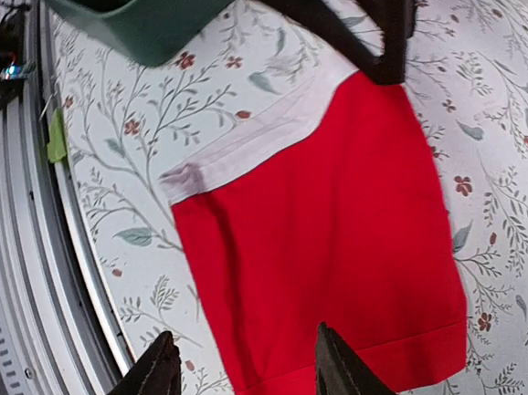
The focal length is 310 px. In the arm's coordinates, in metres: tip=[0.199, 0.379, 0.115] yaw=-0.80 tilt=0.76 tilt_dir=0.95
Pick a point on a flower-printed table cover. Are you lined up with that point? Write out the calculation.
Flower-printed table cover: pixel (136, 119)
Spot straight below the gripper: (273, 313)
Offset right in the image ≈ -0.110 m
Offset up in the image ≈ 0.154 m
Image right, in the arm's axes = (cos(yaw), sin(yaw)) = (cos(-0.80), sin(-0.80)) = (0.697, -0.717)
Image up, in the arm's axes = (-sin(yaw), cos(yaw)) = (0.717, 0.697)
Move = offset right × image right + offset up × image up = -0.110 × (0.697, -0.717) + 0.154 × (0.717, 0.697) = (0.034, 0.186) m
New position = tip + move = (0.199, 0.379) + (0.034, 0.186) = (0.233, 0.565) m
Length of the move = √(0.034² + 0.186²) = 0.189 m
Lined up (within 0.02 m)? 0.189 ≥ 0.02, so no
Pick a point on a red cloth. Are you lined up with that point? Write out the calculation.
Red cloth: pixel (331, 233)
Spot straight below the gripper: (273, 313)
Offset right in the image ≈ 0.039 m
Offset up in the image ≈ 0.049 m
Image right, in the arm's axes = (cos(yaw), sin(yaw)) = (cos(-0.80), sin(-0.80)) = (0.697, -0.717)
Image up, in the arm's axes = (-sin(yaw), cos(yaw)) = (0.717, 0.697)
Move = offset right × image right + offset up × image up = 0.039 × (0.697, -0.717) + 0.049 × (0.717, 0.697) = (0.062, 0.006) m
New position = tip + move = (0.199, 0.379) + (0.062, 0.006) = (0.261, 0.385) m
Length of the move = √(0.062² + 0.006²) = 0.062 m
Lined up (within 0.02 m)? 0.062 ≥ 0.02, so no
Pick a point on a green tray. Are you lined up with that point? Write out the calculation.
Green tray: pixel (146, 11)
Spot straight below the gripper: (273, 313)
Offset right in the image ≈ -0.077 m
Offset up in the image ≈ 0.207 m
Image right, in the arm's axes = (cos(yaw), sin(yaw)) = (cos(-0.80), sin(-0.80)) = (0.697, -0.717)
Image up, in the arm's axes = (-sin(yaw), cos(yaw)) = (0.717, 0.697)
Move = offset right × image right + offset up × image up = -0.077 × (0.697, -0.717) + 0.207 × (0.717, 0.697) = (0.095, 0.199) m
New position = tip + move = (0.199, 0.379) + (0.095, 0.199) = (0.294, 0.578) m
Length of the move = √(0.095² + 0.199²) = 0.221 m
Lined up (within 0.02 m)? 0.221 ≥ 0.02, so no
